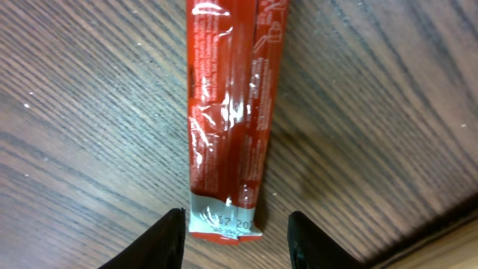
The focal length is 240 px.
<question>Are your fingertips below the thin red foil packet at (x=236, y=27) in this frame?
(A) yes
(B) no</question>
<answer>A</answer>
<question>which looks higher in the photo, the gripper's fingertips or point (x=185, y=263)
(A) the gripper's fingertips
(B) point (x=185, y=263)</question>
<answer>A</answer>
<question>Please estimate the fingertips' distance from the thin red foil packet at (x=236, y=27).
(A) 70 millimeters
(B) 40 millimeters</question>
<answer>A</answer>
